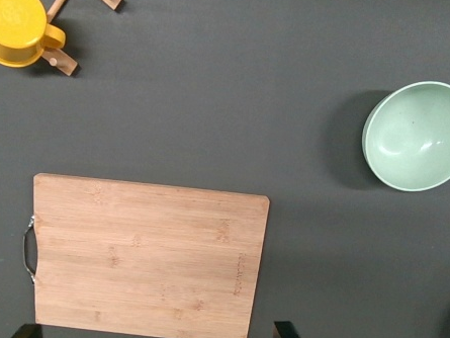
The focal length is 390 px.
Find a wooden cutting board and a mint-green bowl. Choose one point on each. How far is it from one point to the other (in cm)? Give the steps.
Wooden cutting board: pixel (139, 258), depth ≈ 57.9 cm
Mint-green bowl: pixel (420, 134), depth ≈ 52.0 cm
Offset in the image plane ≈ 42.0 cm
Depth offset = 57.9 - 52.0 = 5.9 cm
Distance = sqrt(offset in the image plane^2 + depth offset^2) = sqrt(42.0^2 + 5.9^2) = 42.4 cm
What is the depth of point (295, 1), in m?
0.493
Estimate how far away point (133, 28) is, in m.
0.506
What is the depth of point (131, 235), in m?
0.570
